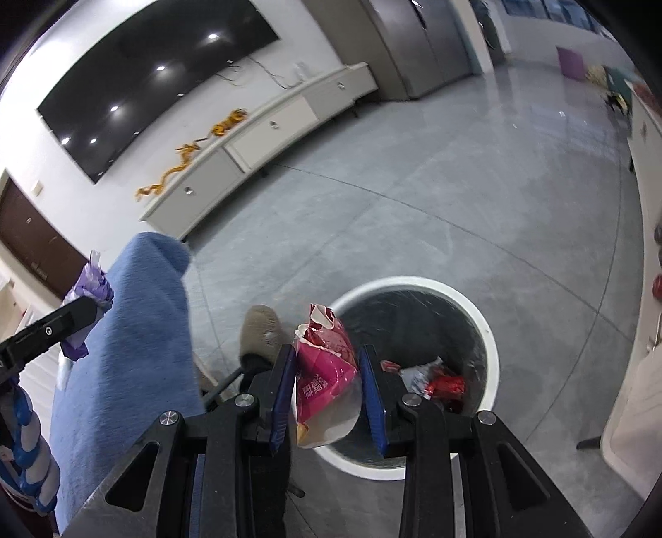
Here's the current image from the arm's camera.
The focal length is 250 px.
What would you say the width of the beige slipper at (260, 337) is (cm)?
11.5
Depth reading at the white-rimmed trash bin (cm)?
36.1
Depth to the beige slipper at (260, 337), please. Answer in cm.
62.5
